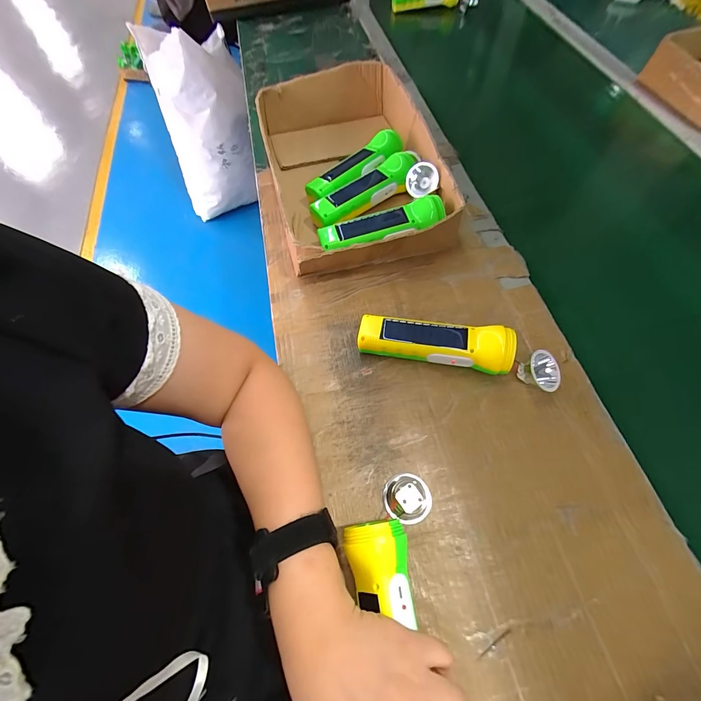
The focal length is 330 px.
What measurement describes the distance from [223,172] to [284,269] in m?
1.174

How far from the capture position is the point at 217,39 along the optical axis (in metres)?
1.121

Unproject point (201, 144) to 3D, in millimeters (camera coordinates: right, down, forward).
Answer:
(-566, -782, 1256)

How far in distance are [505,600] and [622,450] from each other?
188 millimetres

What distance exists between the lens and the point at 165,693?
0.166 metres

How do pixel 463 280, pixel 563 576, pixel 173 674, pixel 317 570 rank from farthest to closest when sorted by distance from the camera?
pixel 463 280 → pixel 563 576 → pixel 317 570 → pixel 173 674

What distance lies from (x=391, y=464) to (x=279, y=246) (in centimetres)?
33.2

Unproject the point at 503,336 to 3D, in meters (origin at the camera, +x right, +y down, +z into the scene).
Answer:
(0.159, -0.014, 0.344)

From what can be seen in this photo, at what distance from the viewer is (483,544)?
0.299 meters

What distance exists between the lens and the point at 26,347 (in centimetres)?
14.5

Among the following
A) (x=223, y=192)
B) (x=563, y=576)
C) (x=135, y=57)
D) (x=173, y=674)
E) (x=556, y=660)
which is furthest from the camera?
(x=135, y=57)

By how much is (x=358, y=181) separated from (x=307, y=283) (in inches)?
6.69

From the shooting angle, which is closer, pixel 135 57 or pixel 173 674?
pixel 173 674

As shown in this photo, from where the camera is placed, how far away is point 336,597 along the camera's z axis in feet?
0.743

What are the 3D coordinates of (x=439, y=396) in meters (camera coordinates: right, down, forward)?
(0.097, 0.051, 0.363)

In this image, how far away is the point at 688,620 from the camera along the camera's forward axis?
0.881 feet

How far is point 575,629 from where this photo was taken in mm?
269

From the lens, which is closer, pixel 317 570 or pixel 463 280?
pixel 317 570

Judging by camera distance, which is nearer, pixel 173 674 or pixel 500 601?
pixel 173 674

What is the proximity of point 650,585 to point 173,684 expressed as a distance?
14.30 inches

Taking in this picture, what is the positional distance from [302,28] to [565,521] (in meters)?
1.197

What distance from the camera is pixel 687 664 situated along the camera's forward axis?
257mm

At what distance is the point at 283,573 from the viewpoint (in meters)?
0.231
